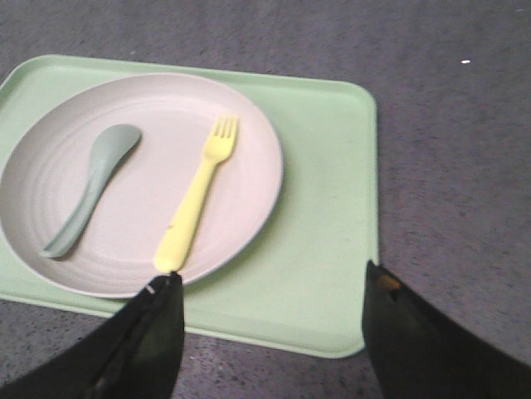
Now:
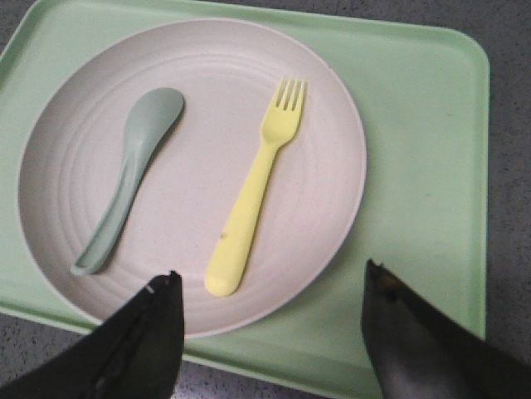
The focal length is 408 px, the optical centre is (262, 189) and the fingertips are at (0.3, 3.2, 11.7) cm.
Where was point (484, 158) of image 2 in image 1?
[375, 170]
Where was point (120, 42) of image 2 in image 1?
[90, 89]
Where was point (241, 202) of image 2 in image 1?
[185, 202]
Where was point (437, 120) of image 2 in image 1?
[340, 145]
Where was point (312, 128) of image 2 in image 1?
[244, 150]
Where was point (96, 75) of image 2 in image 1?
[68, 114]
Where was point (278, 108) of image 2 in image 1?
[216, 136]
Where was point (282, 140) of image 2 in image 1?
[219, 159]
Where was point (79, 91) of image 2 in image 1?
[53, 126]
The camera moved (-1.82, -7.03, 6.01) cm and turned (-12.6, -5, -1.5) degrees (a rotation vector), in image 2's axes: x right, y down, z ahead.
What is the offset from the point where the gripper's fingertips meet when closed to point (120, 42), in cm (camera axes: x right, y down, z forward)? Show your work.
In image 1: (90, 89)
Lens distortion: small
With the camera's turn undone = (90, 89) rotated by (12.6, 5, 1.5) degrees = (122, -12)
Shift in y = -12 − 42 = -54 px
Pixels from centre = -12 − 189 = -201 px
Depth = (focal length × move down − pixels from centre × move ahead) / shift = (408 × (-7.03) − (-201) × 6.01) / (-54) = (-2868.24 − (-1208.01)) / (-54) = -1660.23 / (-54) = 30.7 cm
Right of the camera ≈ -10.6 cm
Down from the camera ≈ -10.9 cm
Offset = (right, down, depth) − fingertips = (-10.6, -10.9, 30.7) − (0.3, 3.2, 11.7) = (-10.9, -14.1, 19.0) cm
If I closed now, would that point be between the fingertips? no
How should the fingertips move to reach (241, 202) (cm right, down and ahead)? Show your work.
In image 1: (185, 202)
Lens distortion: small
With the camera's turn undone = (185, 202) rotated by (12.6, 5, 1.5) degrees = (221, 110)
Shift in y = 110 − 202 = -92 px
Pixels from centre = 110 − 189 = -79 px
Depth = (focal length × move down − pixels from centre × move ahead) / shift = (408 × (-7.03) − (-79) × 6.01) / (-92) = (-2868.24 − (-474.79)) / (-92) = -2393.45 / (-92) = 26.0 cm
Right of the camera = (x − centre x) × depth / focal length = (241 − 262) × 26.0 / 408 = -1.3 cm
Down from the camera = (y − centre y) × depth / focal length = (202 − 189) × 26.0 / 408 = 0.8 cm
Offset = (right, down, depth) − fingertips = (-1.3, 0.8, 26.0) − (0.3, 3.2, 11.7) = (-1.6, -2.4, 14.3) cm
If I closed now, would that point be between the fingertips? no
